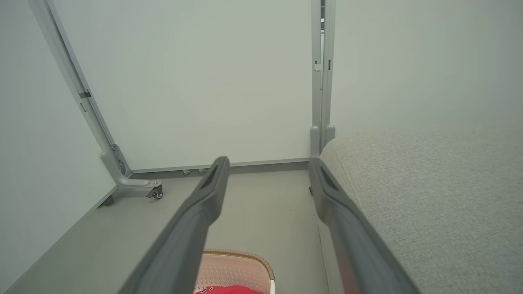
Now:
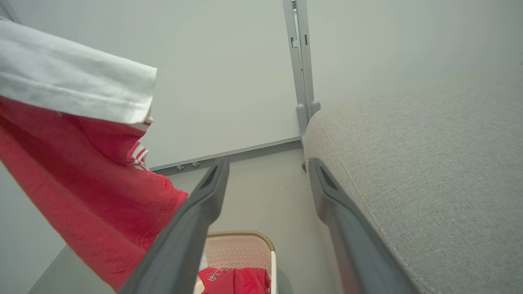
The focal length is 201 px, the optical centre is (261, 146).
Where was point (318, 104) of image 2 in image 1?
[333, 129]
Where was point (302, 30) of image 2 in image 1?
[326, 54]
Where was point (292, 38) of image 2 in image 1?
[316, 62]
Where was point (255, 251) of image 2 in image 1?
[253, 275]
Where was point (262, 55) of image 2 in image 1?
[284, 74]
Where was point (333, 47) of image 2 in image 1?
[355, 75]
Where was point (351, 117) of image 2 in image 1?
[370, 151]
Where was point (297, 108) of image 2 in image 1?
[311, 130]
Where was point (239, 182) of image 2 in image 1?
[243, 196]
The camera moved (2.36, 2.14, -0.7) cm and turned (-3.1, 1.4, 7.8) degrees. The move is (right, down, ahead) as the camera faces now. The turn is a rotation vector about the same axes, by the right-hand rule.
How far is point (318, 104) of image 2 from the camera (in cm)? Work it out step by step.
Match in image 1: (333, 129)
Lens distortion: small
Without the rotation = (333, 129) rotated by (3.1, -1.4, -7.8) degrees = (324, 109)
Parallax in x = 324 - 318 = 6 px, too small to triangulate
Depth ≈ 87.0 cm
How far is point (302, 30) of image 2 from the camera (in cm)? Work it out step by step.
Match in image 1: (326, 54)
Lens distortion: small
Without the rotation = (326, 54) rotated by (3.1, -1.4, -7.8) degrees = (308, 33)
Parallax in x = 308 - 302 = 6 px, too small to triangulate
Depth ≈ 73.9 cm
